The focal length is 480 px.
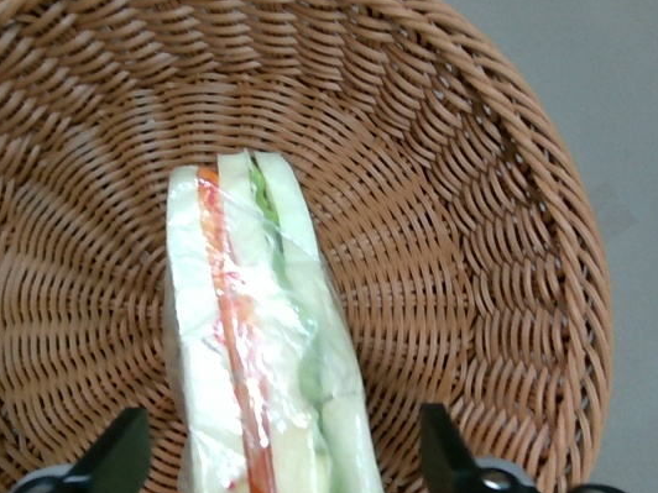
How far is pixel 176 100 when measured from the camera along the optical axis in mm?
214

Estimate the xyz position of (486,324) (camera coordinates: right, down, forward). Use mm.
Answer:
(68, 33, 208)

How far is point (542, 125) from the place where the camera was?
17.0 cm

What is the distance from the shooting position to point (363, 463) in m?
0.118

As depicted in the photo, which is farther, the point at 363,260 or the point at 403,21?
the point at 363,260

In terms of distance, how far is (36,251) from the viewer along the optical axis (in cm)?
21.3

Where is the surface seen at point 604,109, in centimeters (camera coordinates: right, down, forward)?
(13.1, -6.5, 22.9)

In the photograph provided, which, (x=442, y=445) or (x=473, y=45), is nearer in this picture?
(x=442, y=445)

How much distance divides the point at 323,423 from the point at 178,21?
16.6 centimetres

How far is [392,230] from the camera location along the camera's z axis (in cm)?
21.4

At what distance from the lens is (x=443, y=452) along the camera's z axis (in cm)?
12.2

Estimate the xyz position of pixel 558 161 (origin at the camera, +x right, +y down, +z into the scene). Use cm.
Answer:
(8.1, -3.0, 17.0)

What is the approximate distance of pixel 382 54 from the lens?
7.41 inches

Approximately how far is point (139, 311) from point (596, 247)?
0.611 feet

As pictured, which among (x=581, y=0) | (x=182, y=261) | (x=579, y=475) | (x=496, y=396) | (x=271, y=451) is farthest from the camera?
(x=581, y=0)

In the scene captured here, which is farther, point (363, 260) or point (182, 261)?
point (363, 260)

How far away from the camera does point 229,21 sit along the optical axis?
192 mm

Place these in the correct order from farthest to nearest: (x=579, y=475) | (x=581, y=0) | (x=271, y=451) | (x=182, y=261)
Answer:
(x=581, y=0) → (x=579, y=475) → (x=182, y=261) → (x=271, y=451)

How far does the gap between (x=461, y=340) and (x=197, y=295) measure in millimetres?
130

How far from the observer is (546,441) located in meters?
0.177

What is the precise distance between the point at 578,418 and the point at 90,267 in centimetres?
20.5

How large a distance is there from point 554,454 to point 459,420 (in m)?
0.045

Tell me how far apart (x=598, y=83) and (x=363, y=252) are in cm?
14.0
